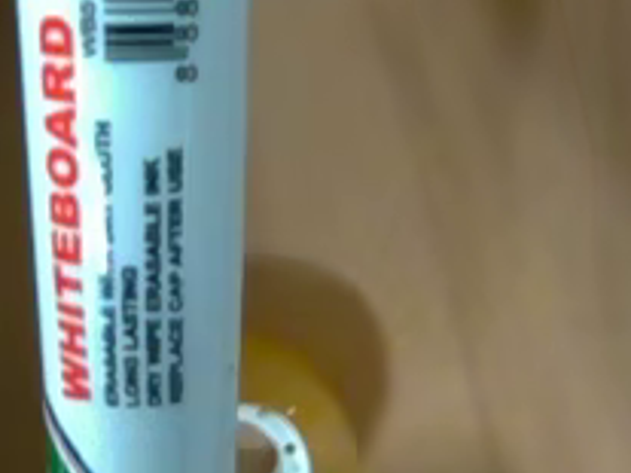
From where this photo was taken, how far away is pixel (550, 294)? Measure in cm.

23 cm

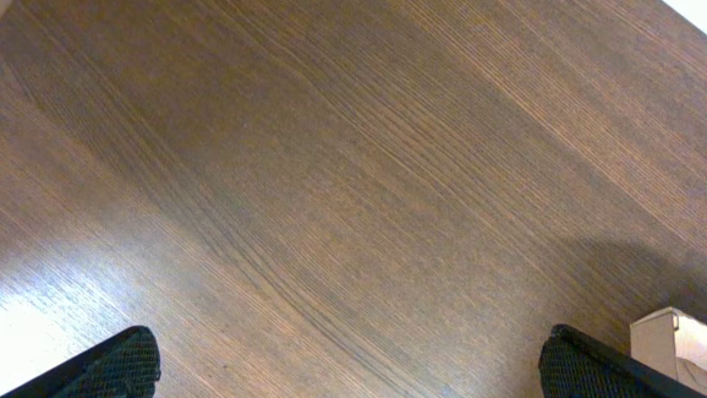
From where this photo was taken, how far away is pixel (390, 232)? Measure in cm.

36 cm

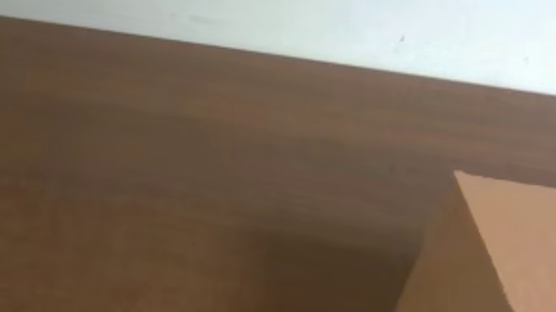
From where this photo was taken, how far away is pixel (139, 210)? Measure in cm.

38 cm

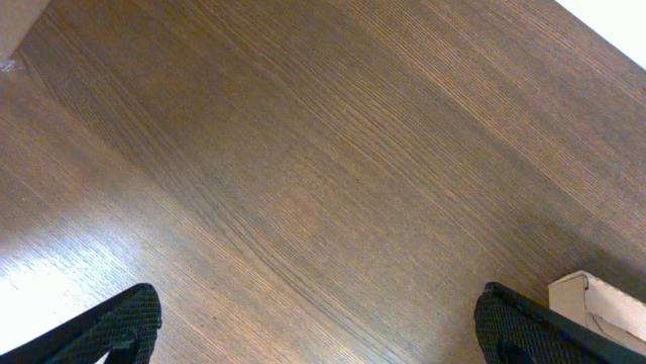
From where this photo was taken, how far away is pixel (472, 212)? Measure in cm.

35 cm

